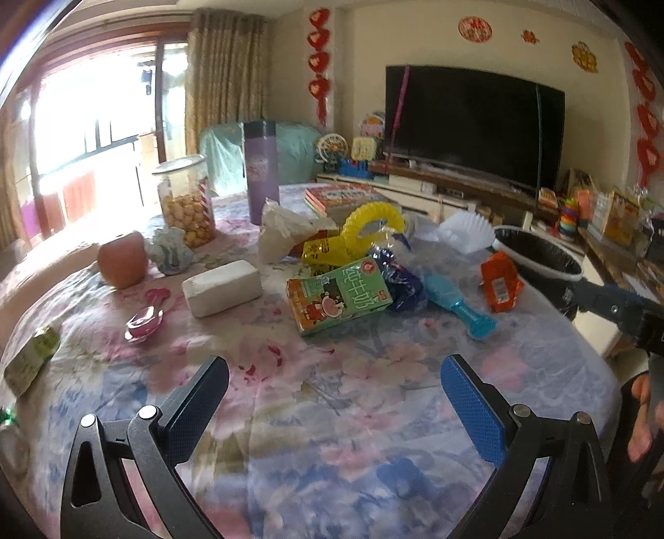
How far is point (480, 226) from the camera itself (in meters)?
0.345

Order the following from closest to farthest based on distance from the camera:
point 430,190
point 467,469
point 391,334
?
point 467,469 → point 391,334 → point 430,190

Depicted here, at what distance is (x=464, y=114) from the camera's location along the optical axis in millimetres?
1165

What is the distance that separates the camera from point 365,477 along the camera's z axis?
131mm

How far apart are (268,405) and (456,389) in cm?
14.2

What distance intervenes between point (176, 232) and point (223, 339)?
209 mm

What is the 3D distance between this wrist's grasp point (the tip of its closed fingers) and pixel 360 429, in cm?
7.6

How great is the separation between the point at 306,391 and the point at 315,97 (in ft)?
7.385

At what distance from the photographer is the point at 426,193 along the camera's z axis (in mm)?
1455

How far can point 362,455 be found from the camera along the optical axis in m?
0.145

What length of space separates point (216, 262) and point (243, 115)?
2.446m

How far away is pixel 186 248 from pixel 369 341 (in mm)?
307

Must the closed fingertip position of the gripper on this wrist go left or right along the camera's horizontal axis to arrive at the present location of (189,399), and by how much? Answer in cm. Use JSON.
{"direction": "left", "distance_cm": 5.0}

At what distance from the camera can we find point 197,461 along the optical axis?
130 millimetres

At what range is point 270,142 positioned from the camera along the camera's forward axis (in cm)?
41.2

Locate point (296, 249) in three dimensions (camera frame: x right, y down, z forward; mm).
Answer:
(-54, -48, 347)

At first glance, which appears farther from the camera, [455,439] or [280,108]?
[280,108]

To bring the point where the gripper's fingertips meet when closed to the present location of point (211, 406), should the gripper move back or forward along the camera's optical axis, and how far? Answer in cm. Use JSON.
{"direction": "back", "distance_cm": 4.7}

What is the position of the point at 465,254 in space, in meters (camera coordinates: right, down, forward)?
(0.204, -0.047, 0.363)

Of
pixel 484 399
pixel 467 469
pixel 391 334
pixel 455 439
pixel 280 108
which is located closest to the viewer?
pixel 484 399

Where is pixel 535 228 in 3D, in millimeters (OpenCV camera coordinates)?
(1139, -319, 1105)

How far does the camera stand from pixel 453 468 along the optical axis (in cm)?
12.6

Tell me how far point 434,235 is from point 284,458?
0.409 m

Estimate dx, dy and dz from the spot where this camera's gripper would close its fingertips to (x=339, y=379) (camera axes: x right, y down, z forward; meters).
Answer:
(0.003, 0.043, 0.069)

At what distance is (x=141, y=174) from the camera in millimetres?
2214

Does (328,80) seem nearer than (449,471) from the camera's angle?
No

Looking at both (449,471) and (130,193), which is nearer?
(449,471)
